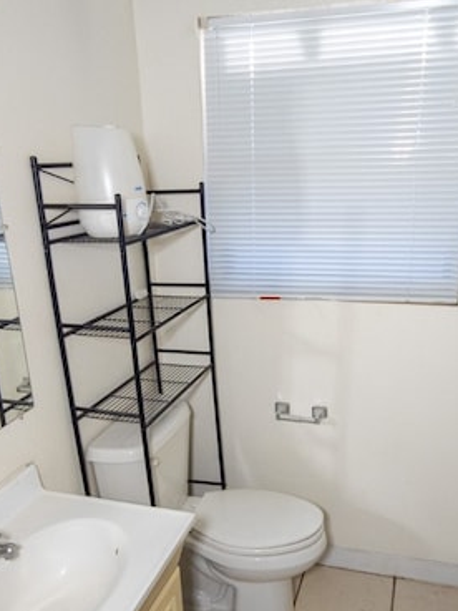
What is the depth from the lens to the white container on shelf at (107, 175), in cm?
144.6
